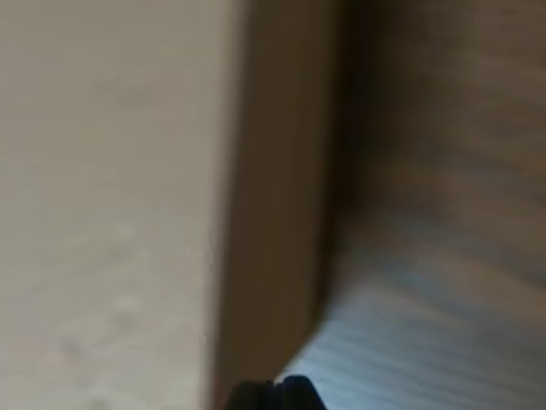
<question>Say which is nearer to the lens: pixel column 156, row 355 or pixel column 464, row 156.
A. pixel column 464, row 156 B. pixel column 156, row 355</question>
<answer>B.</answer>
<question>I'm checking: pixel column 122, row 398 further than 7 cm from the camera?
A. Yes B. No</question>
<answer>A.</answer>
<question>In this picture, how far from the camera is pixel column 453, row 35?
A. 22.0 cm B. 11.5 cm</question>
<answer>A.</answer>
<question>If I'm looking through this camera, how far away is pixel column 143, row 255?
A. 25.2 cm B. 14.1 cm</question>
<answer>B.</answer>
